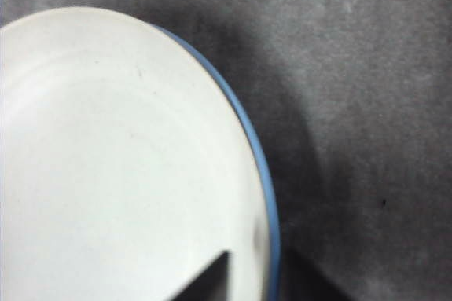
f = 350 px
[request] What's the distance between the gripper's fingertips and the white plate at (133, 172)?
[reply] 74 millimetres
